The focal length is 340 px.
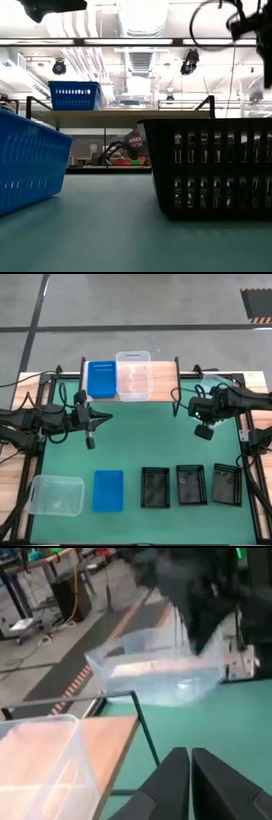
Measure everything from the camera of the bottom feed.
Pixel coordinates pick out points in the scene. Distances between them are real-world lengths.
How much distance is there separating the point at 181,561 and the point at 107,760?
0.231 m

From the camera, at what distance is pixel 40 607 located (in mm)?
4794

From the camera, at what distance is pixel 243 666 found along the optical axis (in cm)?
68.6

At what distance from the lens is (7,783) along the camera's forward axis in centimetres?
39.3

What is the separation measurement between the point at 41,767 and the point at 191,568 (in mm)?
281

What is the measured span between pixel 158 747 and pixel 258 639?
273 mm

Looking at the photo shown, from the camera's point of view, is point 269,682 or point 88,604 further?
point 88,604

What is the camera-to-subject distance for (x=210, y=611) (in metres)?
0.394

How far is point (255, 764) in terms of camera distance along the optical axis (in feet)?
1.594

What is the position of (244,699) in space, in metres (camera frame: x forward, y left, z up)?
(0.636, -0.211, -0.030)

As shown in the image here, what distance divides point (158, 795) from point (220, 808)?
0.044ft

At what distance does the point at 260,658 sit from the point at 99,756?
0.415 metres

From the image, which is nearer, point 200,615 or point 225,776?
point 225,776

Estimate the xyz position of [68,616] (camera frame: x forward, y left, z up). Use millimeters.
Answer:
(4575, 882, 886)

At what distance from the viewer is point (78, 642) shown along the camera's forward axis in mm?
3766

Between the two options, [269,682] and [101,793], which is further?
[269,682]

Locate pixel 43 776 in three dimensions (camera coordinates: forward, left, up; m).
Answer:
(0.383, 0.104, -0.106)

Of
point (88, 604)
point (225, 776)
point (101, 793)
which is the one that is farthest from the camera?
point (88, 604)

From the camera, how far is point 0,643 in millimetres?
4503

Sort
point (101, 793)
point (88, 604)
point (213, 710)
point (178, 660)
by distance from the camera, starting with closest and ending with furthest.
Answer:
point (101, 793) < point (178, 660) < point (213, 710) < point (88, 604)

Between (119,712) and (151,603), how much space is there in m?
3.750

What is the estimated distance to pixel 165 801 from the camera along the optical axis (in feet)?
0.218

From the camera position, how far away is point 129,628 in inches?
145.86
